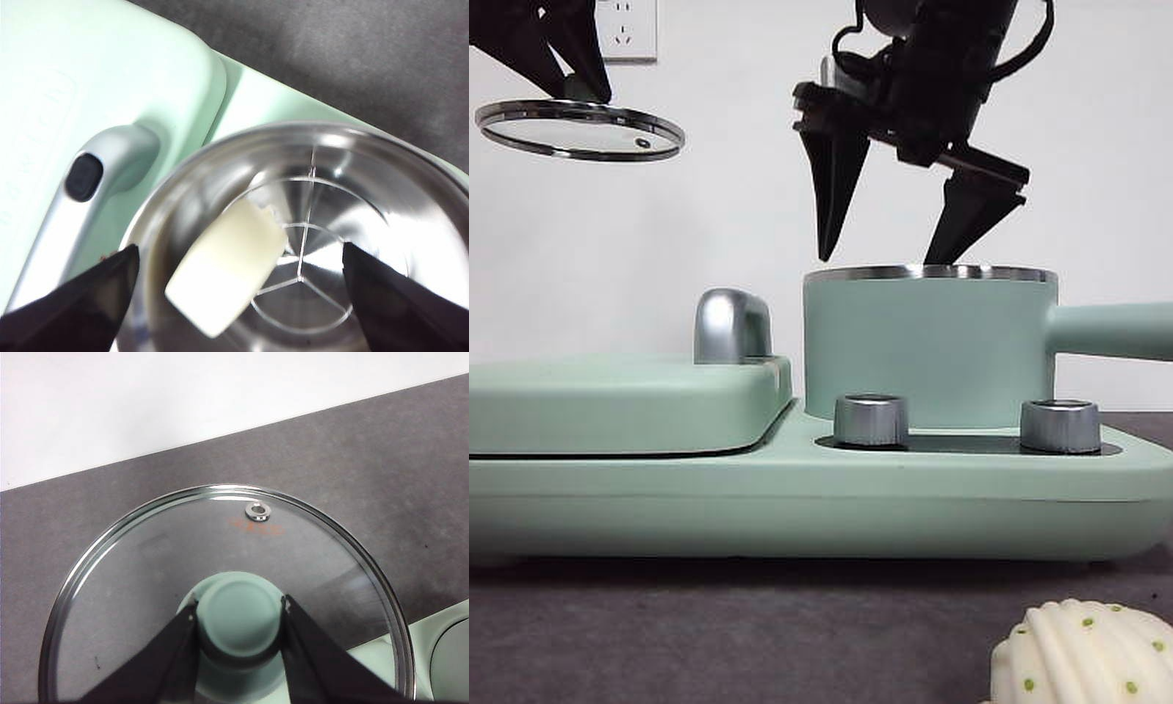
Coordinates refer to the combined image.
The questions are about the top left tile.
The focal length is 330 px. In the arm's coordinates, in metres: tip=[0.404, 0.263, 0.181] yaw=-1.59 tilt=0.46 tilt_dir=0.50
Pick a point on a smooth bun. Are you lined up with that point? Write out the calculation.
Smooth bun: at (227, 268)
Spot straight below the gripper: (252, 245)
Offset right in the image ≈ -0.011 m
Offset up in the image ≈ -0.009 m
Image right, in the arm's axes = (cos(yaw), sin(yaw)) = (cos(-1.59), sin(-1.59)) = (-0.019, -1.000)
Image up, in the arm's axes = (-sin(yaw), cos(yaw)) = (1.000, -0.019)
Move = offset right × image right + offset up × image up = -0.011 × (-0.019, -1.000) + (-0.009) × (1.000, -0.019) = (-0.009, 0.011) m
New position = tip + move = (0.404, 0.263) + (-0.009, 0.011) = (0.395, 0.274) m
Distance to move = √((-0.009)² + 0.011²) = 0.014 m
Lined up (within 0.02 m)? 0.014 < 0.02, so yes
